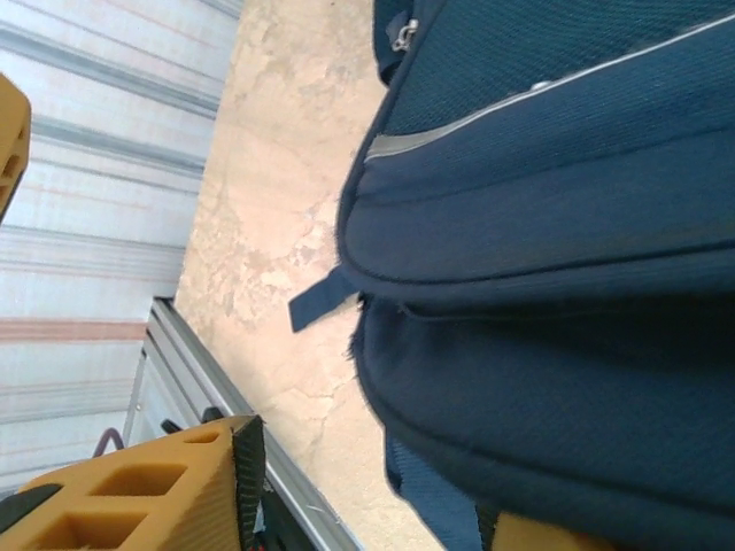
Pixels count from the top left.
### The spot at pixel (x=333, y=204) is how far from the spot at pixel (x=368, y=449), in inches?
Around 6.5 in, point to point.

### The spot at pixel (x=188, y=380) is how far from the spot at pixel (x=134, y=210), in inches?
Around 8.2 in, point to point.

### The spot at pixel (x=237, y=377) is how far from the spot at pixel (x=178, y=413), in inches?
Around 5.6 in, point to point.

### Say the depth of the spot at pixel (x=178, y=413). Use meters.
Roughly 0.495 m.

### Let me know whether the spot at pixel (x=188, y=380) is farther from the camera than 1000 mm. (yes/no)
No.

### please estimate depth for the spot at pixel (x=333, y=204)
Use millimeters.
I'd say 319 mm.

